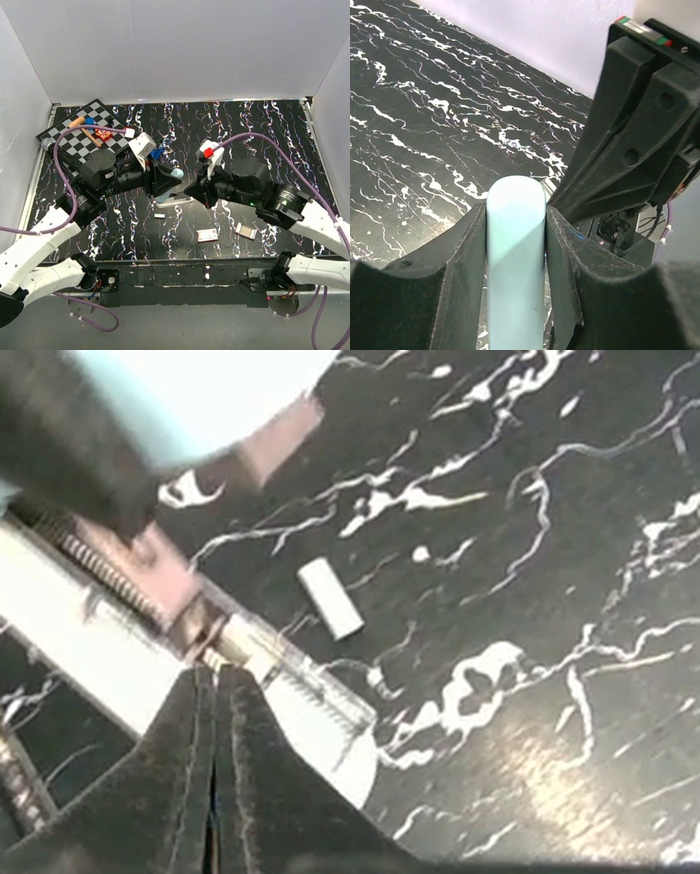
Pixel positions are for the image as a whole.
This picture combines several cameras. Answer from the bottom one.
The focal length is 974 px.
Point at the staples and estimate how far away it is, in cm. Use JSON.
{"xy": [327, 598], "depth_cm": 42.1}
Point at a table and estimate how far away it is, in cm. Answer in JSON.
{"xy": [621, 531], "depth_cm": 41.0}
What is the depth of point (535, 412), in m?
0.436
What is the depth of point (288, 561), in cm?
43.7
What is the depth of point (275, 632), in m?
0.424
